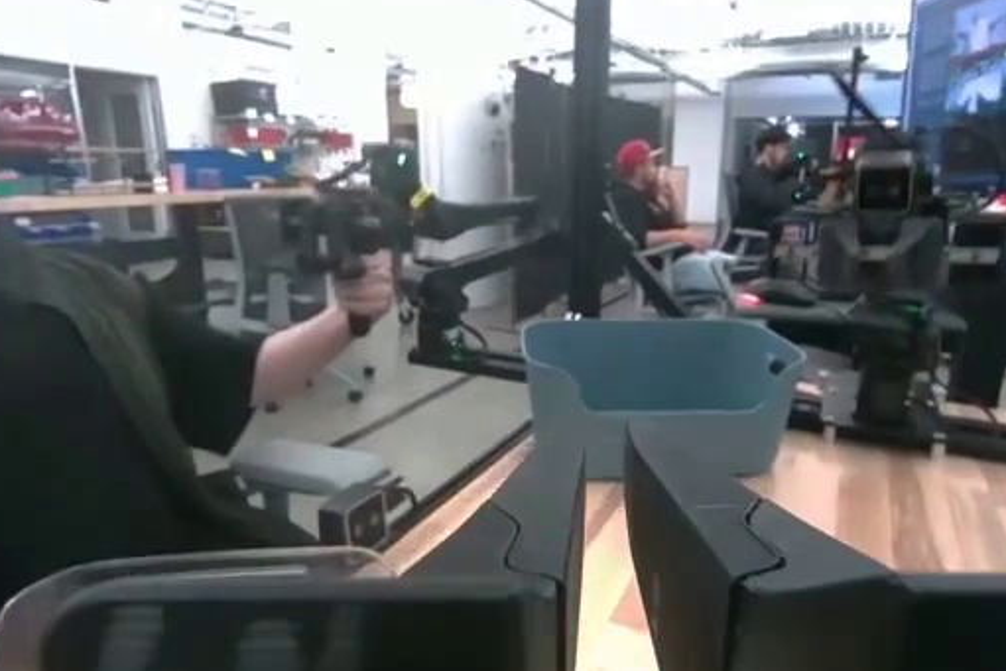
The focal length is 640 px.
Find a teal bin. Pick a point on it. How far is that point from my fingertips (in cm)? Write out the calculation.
Where the fingertips would meet: at (603, 441), depth ≈ 10.9 cm
Teal bin: at (690, 378), depth ≈ 75.9 cm
Forward = object depth − fingertip depth = 75.9 − 10.9 = 65.0 cm
Right of the fingertips ≈ 16.6 cm
Down from the fingertips ≈ 3.7 cm
Total distance = √(forward² + right² + down²) = √(65.0² + 16.6² + 3.7²) = 67.2 cm
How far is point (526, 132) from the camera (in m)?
3.74
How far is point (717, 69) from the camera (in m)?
4.74
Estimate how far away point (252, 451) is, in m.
0.95
